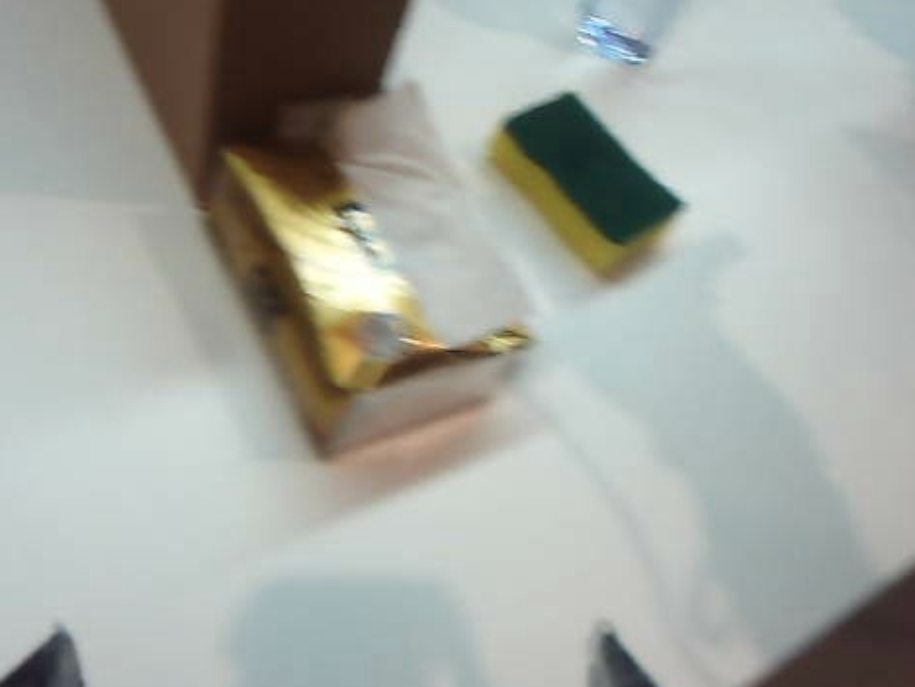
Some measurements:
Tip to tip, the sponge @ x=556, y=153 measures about 4.3 in.
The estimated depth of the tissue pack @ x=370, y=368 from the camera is 14.2 in.
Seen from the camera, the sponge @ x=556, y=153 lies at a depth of 20.4 in.
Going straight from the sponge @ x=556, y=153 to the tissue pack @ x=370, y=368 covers 8.7 in.
